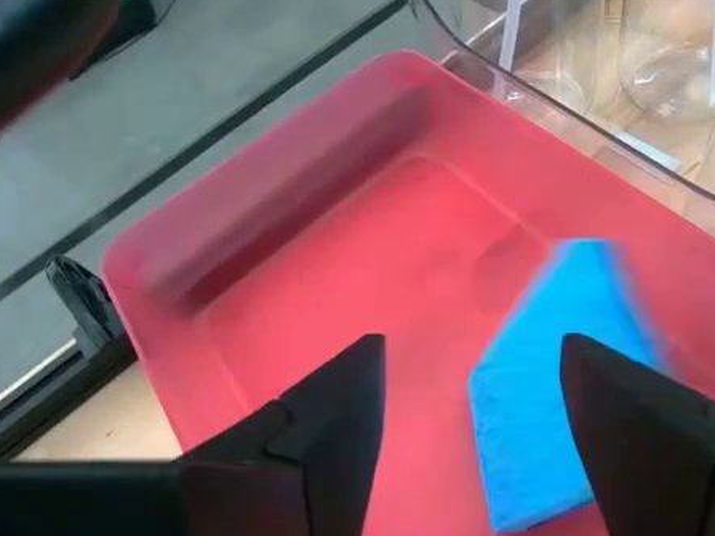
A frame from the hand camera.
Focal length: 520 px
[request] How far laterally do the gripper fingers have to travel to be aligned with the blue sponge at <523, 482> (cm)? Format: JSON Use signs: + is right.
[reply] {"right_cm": 2.4}
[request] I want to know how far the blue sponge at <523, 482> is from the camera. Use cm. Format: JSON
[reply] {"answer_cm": 18.9}
